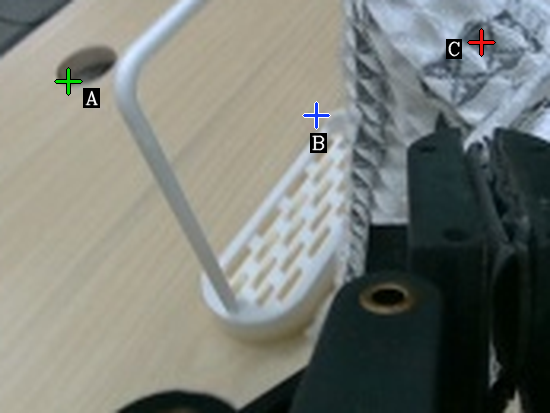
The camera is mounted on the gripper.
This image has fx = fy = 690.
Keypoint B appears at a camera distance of 49.6cm.
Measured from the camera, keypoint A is 59.2cm away.
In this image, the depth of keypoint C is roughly 14.2cm.
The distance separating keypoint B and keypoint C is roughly 35.5cm.
